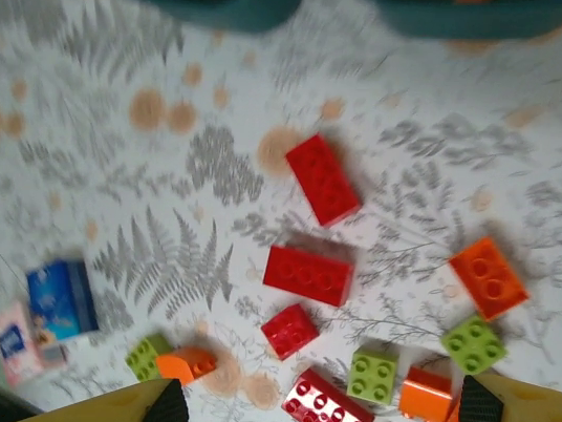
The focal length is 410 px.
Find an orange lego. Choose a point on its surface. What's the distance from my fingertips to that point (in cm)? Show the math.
Where the fingertips would meet: at (323, 396), depth ≈ 9.3 cm
Orange lego: at (496, 288), depth ≈ 26.5 cm
Ahead = object depth - fingertip depth = 26.5 - 9.3 = 17.2 cm
Right of the fingertips ≈ 11.4 cm
Down from the fingertips ≈ -0.4 cm
Straight-line distance = sqrt(ahead^2 + right^2 + down^2) = sqrt(17.2^2 + 11.4^2 + (-0.4)^2) = 20.6 cm
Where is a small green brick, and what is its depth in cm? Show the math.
Position in the image: (475, 347)
Opposite edges: (459, 325), (488, 366)
Apparent size = sqrt((488 - 459)^2 + (366 - 325)^2) = 50 px
True size ≈ 3.2 cm
Distance = focal length * true size / apparent size = 410 * 3.2 / 50 = 26.2 cm
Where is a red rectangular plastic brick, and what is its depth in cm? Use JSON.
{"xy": [314, 402], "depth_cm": 30.3}
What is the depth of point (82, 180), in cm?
40.6
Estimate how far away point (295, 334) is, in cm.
30.7
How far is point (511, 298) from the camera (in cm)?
26.2
